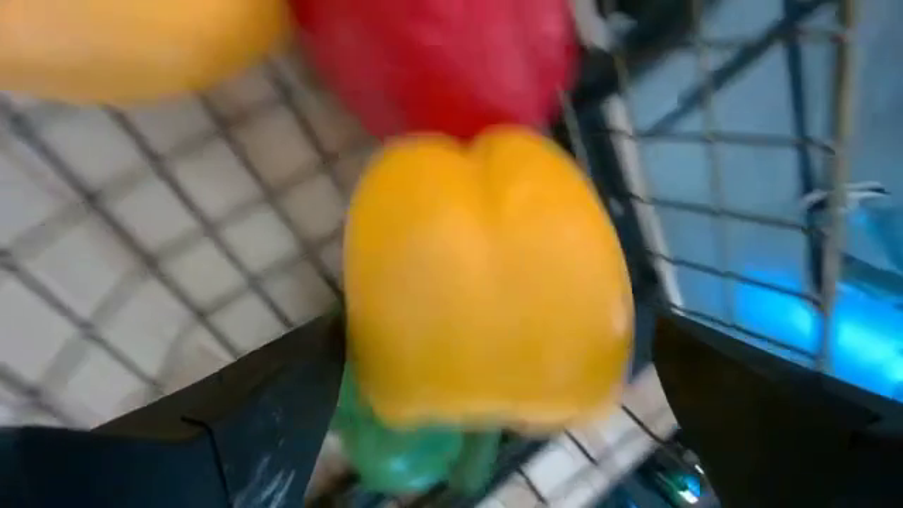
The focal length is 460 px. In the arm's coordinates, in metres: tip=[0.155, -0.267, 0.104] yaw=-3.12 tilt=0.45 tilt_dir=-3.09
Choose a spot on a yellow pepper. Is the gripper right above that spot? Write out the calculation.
Yellow pepper: at (486, 275)
Where the gripper would land: (502, 335)
Error right in the image ≈ -0.008 m
Error up in the image ≈ 0.018 m
Image right, in the arm's axes = (cos(yaw), sin(yaw)) = (cos(-3.12), sin(-3.12)) = (-1.000, -0.022)
Image up, in the arm's axes = (-sin(yaw), cos(yaw)) = (0.022, -1.000)
Move = error right × image right + error up × image up = -0.008 × (-1.000, -0.022) + 0.018 × (0.022, -1.000) = (0.008, -0.018) m
Target = tip + move = (0.155, -0.267) + (0.008, -0.018) = (0.163, -0.285) m
Distance to move = √(0.008² + (-0.018)²) = 0.01970 m
Lined up (within 0.02 m)? 0.01970 < 0.02, so yes
